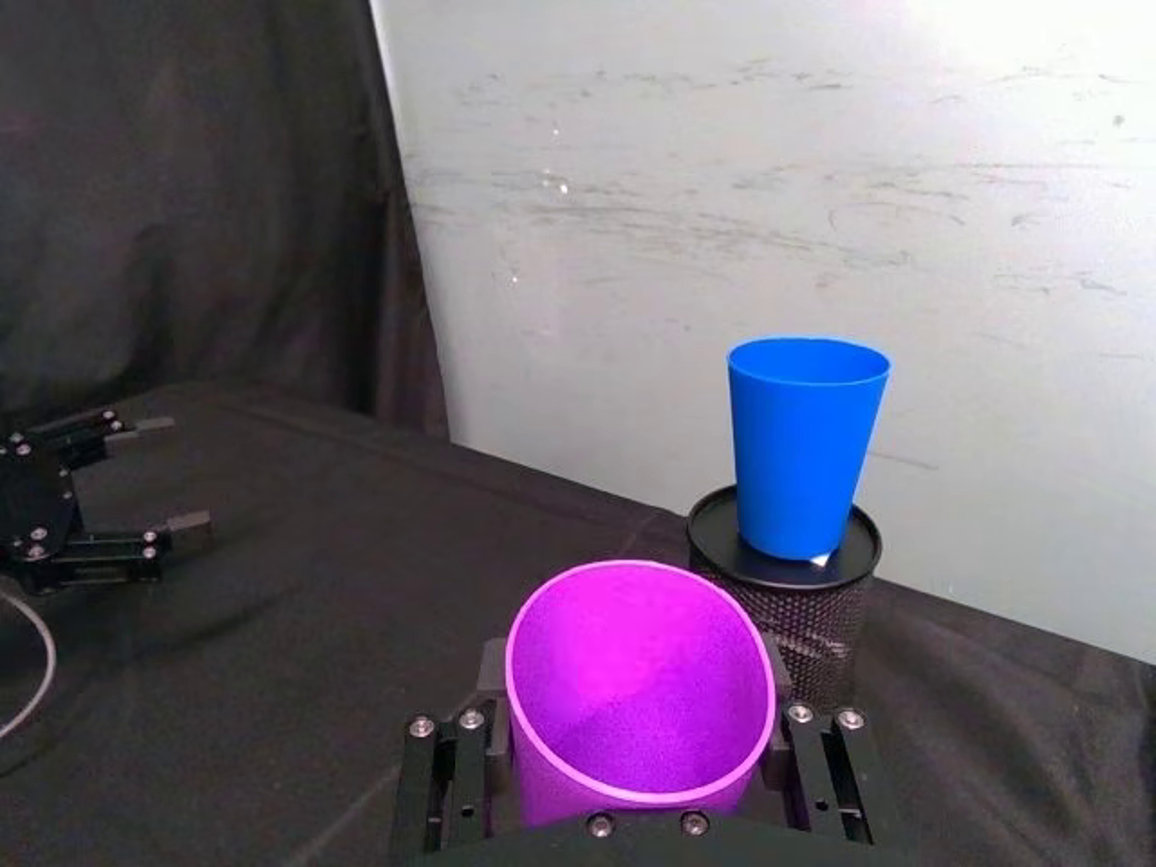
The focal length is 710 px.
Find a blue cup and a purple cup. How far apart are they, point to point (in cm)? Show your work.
Blue cup: at (804, 392), depth ≈ 26.0 cm
Purple cup: at (640, 681), depth ≈ 16.7 cm
Gap in the image plane ≈ 10.1 cm
Depth gap = 26.0 - 16.7 = 9.3 cm
Straight-line distance = √(gap in the image plane² + depth gap²) = √(10.1² + 9.3²) = 13.7 cm
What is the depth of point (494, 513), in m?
0.525
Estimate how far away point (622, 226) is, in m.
0.772
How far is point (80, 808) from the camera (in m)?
0.310
